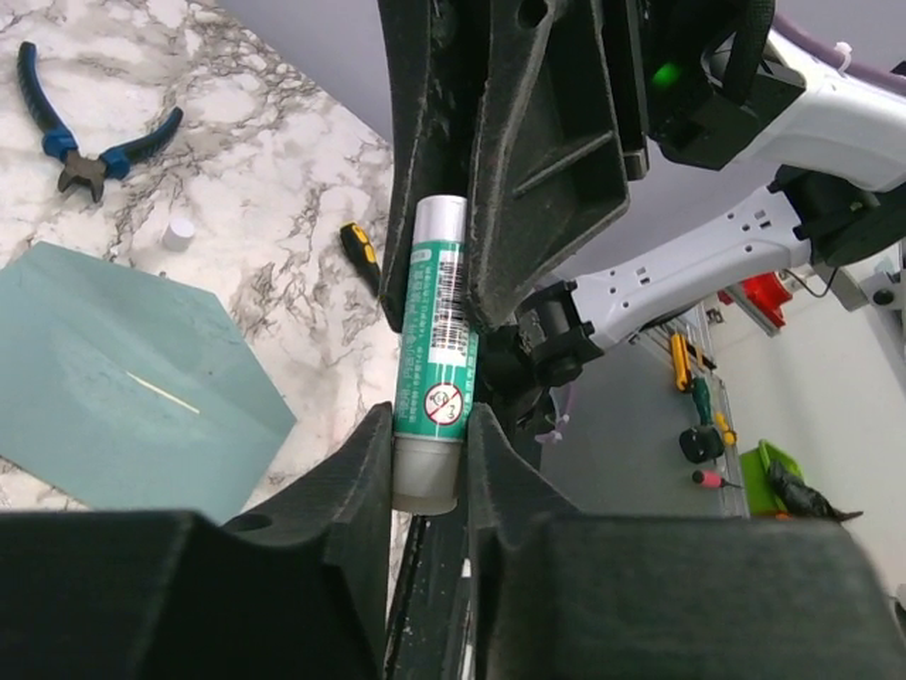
Please say distance from gripper finger tip until the small white cap @ (426, 463). I need it in centimetres. A rough figure will do. Number only. Answer: 2
Please check if the fingers are aligned to the green glue stick @ (439, 347) within 1 centimetre. Return a boolean. Answer: False
